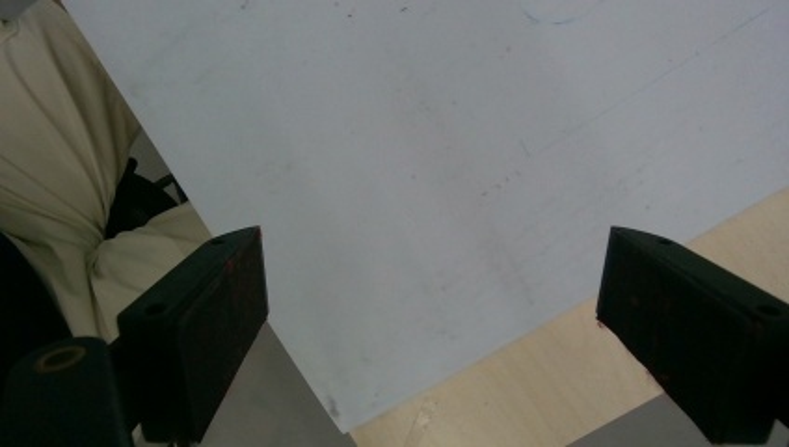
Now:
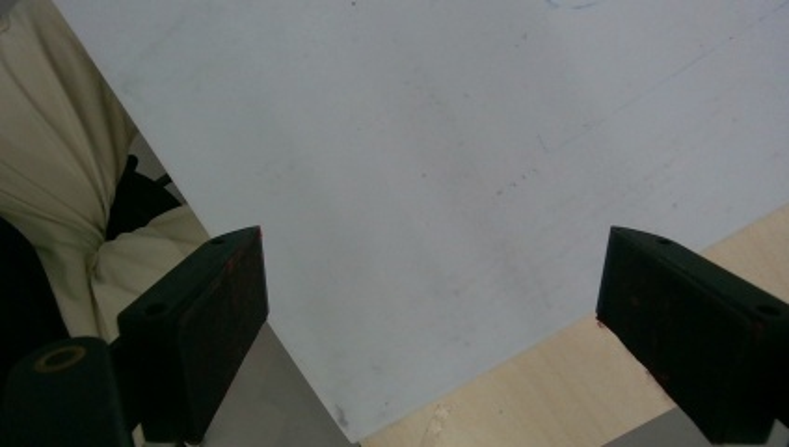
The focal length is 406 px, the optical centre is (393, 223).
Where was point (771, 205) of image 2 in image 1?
[735, 208]
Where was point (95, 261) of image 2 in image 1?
[95, 259]
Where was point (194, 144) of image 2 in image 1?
[197, 144]
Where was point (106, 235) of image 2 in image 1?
[106, 234]
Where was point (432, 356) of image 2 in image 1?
[420, 349]
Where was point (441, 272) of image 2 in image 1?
[430, 269]
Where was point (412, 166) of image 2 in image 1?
[403, 168]
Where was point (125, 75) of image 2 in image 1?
[133, 78]
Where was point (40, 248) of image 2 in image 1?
[41, 245]
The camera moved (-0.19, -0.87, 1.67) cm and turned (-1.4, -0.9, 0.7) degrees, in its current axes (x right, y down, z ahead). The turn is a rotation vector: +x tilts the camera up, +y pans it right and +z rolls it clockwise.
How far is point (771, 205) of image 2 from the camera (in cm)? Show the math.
Same point in image 1: (735, 208)
Lens distortion: small
Corrected for the turn = (735, 208) rotated by (1.4, 0.9, -0.7) degrees = (746, 194)
Parallax in x = 746 − 771 = -25 px
Pixels from centre = 746 − 393 = 353 px
Depth = (focal length × move right − pixels from centre × move ahead) ÷ parallax = (406 × (-0.19) − 353 × 1.67) ÷ (-25) = (-77.14 − 589.51) ÷ (-25) = -666.65 ÷ (-25) = 26.7 cm
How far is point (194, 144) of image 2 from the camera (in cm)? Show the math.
Same point in image 1: (197, 144)
Lens distortion: small
Corrected for the turn = (197, 144) rotated by (1.4, 0.9, -0.7) degrees = (203, 137)
Parallax in x = 203 − 194 = 9 px, too small to triangulate
Estimated depth ≈ 28.9 cm
